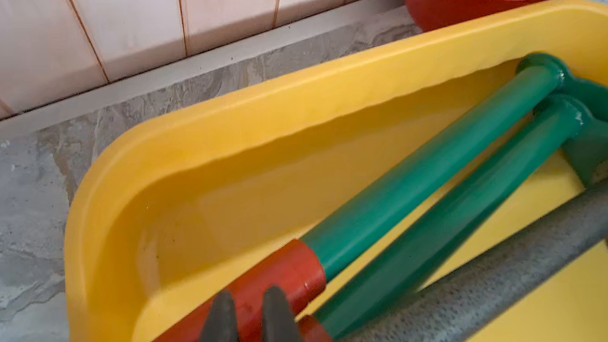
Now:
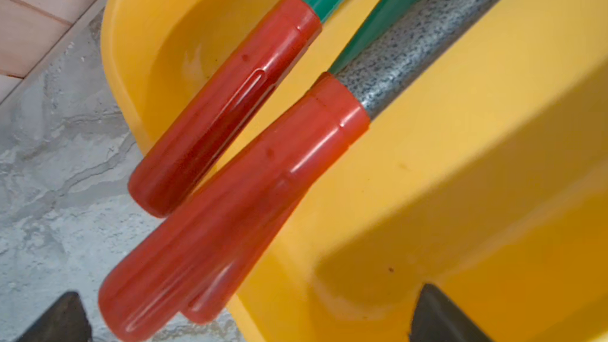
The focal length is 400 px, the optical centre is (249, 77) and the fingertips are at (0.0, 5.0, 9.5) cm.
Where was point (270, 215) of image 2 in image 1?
out of view
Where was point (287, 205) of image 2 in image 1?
out of view
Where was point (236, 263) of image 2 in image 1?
out of view
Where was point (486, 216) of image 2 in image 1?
out of view
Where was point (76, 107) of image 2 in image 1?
out of view
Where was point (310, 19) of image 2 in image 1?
[318, 279]
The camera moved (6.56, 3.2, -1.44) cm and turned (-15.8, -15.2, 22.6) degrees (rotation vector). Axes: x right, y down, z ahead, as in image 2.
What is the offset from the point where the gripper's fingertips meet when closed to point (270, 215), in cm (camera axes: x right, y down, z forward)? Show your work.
Match in image 1: out of view, so can't triangulate
Estimated depth ≈ 14.3 cm
Right of the camera ≈ 0.8 cm
Down from the camera ≈ 4.6 cm
Offset = (right, down, depth) − fingertips = (0.8, 4.6, 14.3) − (0.0, 5.0, 9.5) = (0.8, -0.4, 4.8) cm
If I closed now, would that point be between the fingertips? no
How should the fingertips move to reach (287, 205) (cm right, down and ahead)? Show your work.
Match in image 1: out of view, so can't triangulate
Estimated depth ≈ 14.5 cm
Right of the camera ≈ 1.4 cm
Down from the camera ≈ 4.3 cm
Offset = (right, down, depth) − fingertips = (1.4, 4.3, 14.5) − (0.0, 5.0, 9.5) = (1.4, -0.7, 5.0) cm
If I closed now, would that point be between the fingertips? no
